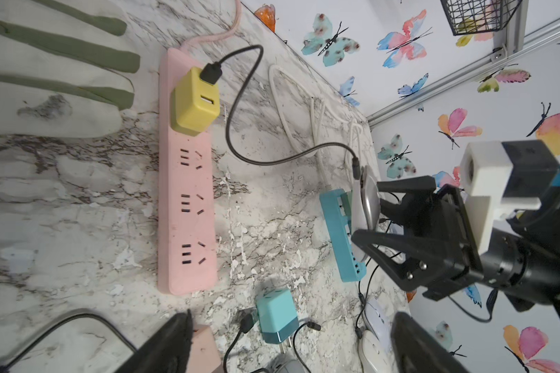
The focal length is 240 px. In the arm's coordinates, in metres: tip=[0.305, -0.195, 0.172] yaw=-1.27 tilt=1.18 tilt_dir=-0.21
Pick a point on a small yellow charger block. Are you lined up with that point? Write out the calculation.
Small yellow charger block: at (194, 96)
Going straight down, the gripper lands at: (137, 319)
Offset right in the image ≈ -0.025 m (as if seen from straight overhead; perspective puts the point's pixel right of the landing spot)
Offset up in the image ≈ 0.153 m
Image right, in the arm's axes = (cos(yaw), sin(yaw)) = (cos(-1.27), sin(-1.27)) = (0.296, -0.955)
Image up, in the arm's axes = (-sin(yaw), cos(yaw)) = (0.955, 0.296)
Move = offset right × image right + offset up × image up = -0.025 × (0.296, -0.955) + 0.153 × (0.955, 0.296) = (0.139, 0.069) m
Goal = tip + move = (0.305, -0.195) + (0.139, 0.069) = (0.444, -0.126) m
Distance to move = √(0.139² + 0.069²) = 0.155 m
Lined up (within 0.02 m)? 0.155 ≥ 0.02, so no
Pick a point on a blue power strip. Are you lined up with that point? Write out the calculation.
Blue power strip: at (338, 221)
Going straight down, the gripper lands at: (137, 319)
Offset right in the image ≈ 0.285 m
Offset up in the image ≈ 0.144 m
Image right, in the arm's axes = (cos(yaw), sin(yaw)) = (cos(-1.27), sin(-1.27)) = (0.296, -0.955)
Image up, in the arm's axes = (-sin(yaw), cos(yaw)) = (0.955, 0.296)
Move = offset right × image right + offset up × image up = 0.285 × (0.296, -0.955) + 0.144 × (0.955, 0.296) = (0.222, -0.230) m
Goal = tip + move = (0.305, -0.195) + (0.222, -0.230) = (0.527, -0.425) m
Distance to move = √(0.222² + (-0.230)²) = 0.320 m
Lined up (within 0.02 m)? 0.320 ≥ 0.02, so no
